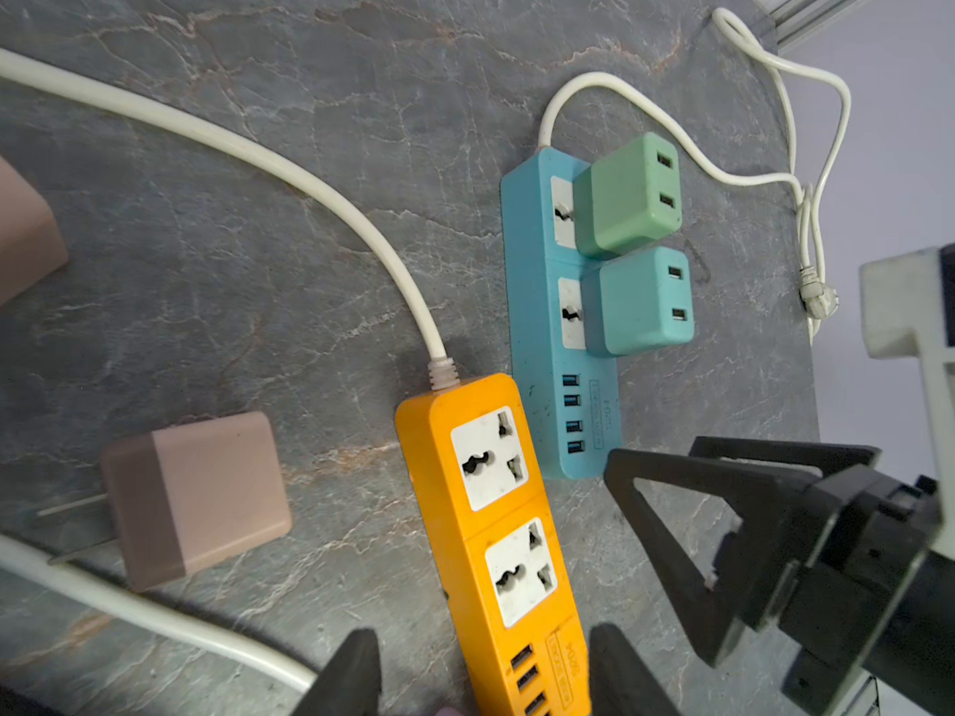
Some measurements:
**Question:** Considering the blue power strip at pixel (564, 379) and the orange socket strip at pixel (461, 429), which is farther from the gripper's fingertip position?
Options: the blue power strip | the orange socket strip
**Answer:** the blue power strip

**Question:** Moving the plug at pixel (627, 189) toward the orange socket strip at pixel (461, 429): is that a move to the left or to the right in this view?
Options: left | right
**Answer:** left

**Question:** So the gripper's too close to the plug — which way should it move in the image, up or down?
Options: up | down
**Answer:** down

